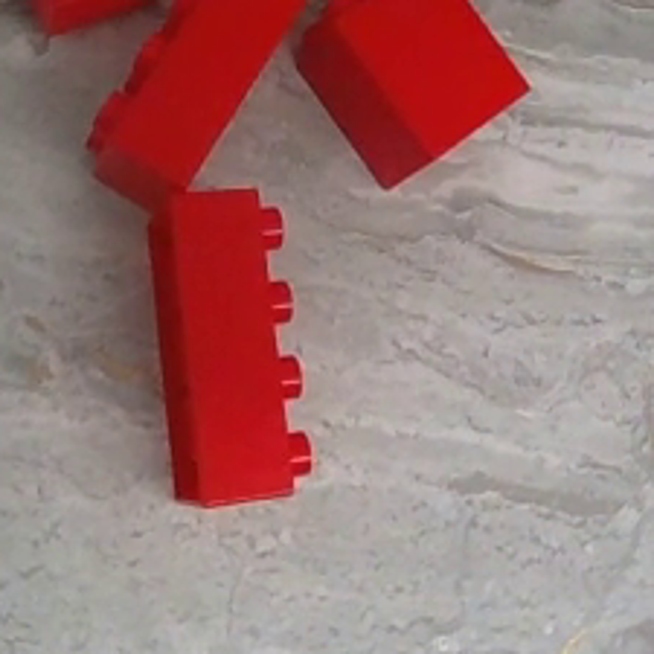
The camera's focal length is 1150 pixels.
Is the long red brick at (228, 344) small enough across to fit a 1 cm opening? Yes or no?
No.
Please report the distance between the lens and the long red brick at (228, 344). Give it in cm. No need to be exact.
23
